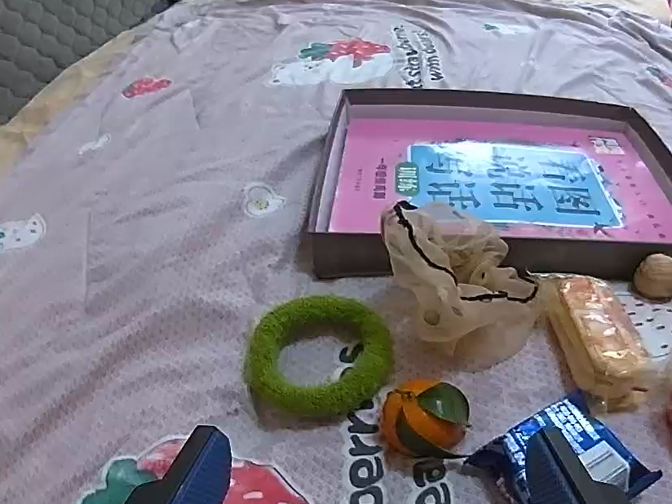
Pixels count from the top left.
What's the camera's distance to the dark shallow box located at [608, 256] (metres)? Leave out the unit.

0.307

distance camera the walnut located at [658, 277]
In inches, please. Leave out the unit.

11.5

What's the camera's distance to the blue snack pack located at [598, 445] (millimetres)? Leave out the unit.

200

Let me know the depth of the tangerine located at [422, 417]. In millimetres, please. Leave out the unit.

221

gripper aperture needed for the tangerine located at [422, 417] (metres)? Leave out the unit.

0.042

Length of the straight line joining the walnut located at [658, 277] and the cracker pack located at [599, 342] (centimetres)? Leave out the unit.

9.5

